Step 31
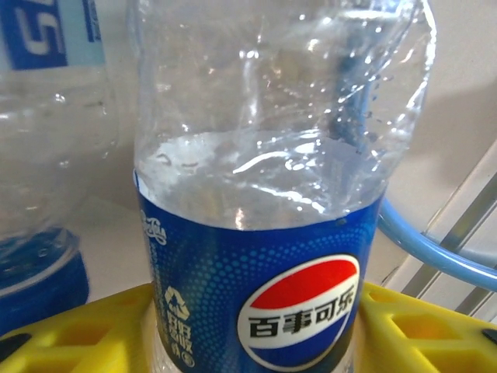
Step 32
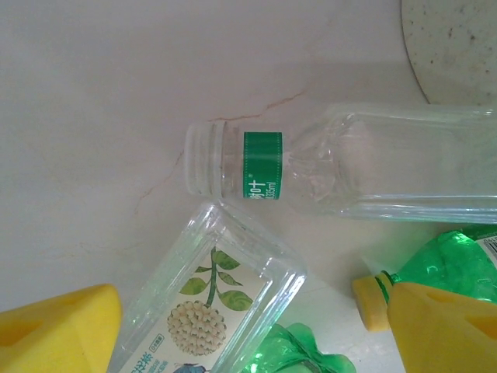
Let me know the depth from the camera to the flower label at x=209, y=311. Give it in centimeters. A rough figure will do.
12 centimeters.
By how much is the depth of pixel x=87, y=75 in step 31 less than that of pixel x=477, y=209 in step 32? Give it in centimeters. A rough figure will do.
5 centimeters.
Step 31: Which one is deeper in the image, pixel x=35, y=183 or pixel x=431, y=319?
Pixel x=35, y=183.
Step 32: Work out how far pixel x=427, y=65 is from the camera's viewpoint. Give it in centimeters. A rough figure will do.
18 centimeters.
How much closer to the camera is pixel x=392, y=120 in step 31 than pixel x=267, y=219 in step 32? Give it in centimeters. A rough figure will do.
9 centimeters.
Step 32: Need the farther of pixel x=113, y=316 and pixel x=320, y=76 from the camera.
Pixel x=320, y=76.
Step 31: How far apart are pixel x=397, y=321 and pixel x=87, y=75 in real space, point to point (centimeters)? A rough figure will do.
10 centimeters.
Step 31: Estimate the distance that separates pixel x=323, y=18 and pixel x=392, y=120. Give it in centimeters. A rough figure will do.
4 centimeters.
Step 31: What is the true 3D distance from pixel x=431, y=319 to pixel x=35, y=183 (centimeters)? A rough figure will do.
12 centimeters.
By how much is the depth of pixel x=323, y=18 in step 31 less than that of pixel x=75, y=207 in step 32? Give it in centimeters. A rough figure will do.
9 centimeters.
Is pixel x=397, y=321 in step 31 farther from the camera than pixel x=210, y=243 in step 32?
No.
